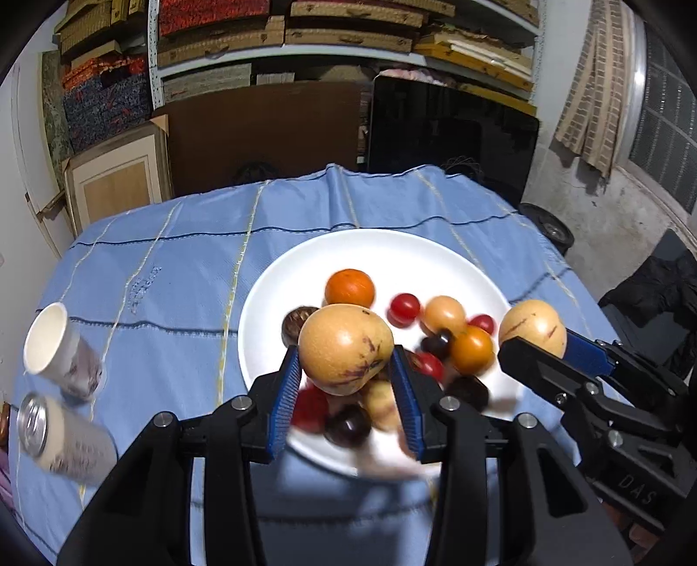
Input: Looking at this photo, is the point at 559,307 or the point at 252,413 farther from where the picture was taken?
Output: the point at 559,307
Input: Give me the range from the camera to the point at 202,291. Report lengths in cm.
Output: about 27.2 centimeters
Input: what is distance of the point at 121,299 to the camera
Report lengths in cm.
Output: about 25.0 centimeters
Input: Estimate how far from the lens the point at 312,289 is. Report lengths in cm.
Output: about 26.7 centimeters
Input: how far is it the point at 179,217 to the point at 121,299
Report lengths in cm.
Output: about 17.8 centimeters
Input: Measure how far the point at 252,413 and the point at 559,307 are from each other. Report lengths in cm.
Output: about 37.8 centimeters
Input: Say the depth of the point at 179,217. Report lengths in cm.
Output: about 37.1 centimeters
